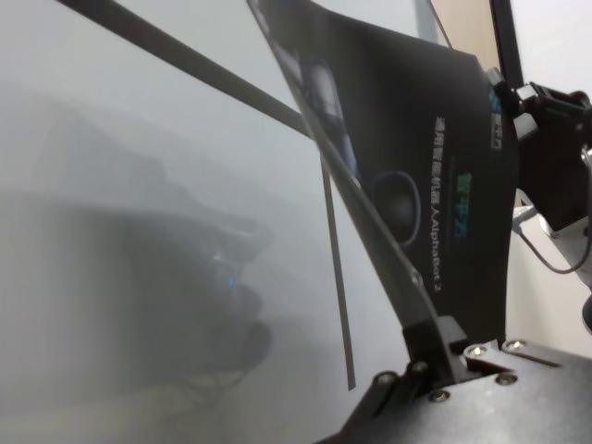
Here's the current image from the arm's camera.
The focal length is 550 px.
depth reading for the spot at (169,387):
253 millimeters.
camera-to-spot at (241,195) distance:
331 millimeters.
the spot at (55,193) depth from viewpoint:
210 millimeters.
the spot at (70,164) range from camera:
218 millimeters.
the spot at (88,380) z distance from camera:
213 millimeters.
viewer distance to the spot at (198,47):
307 millimeters.
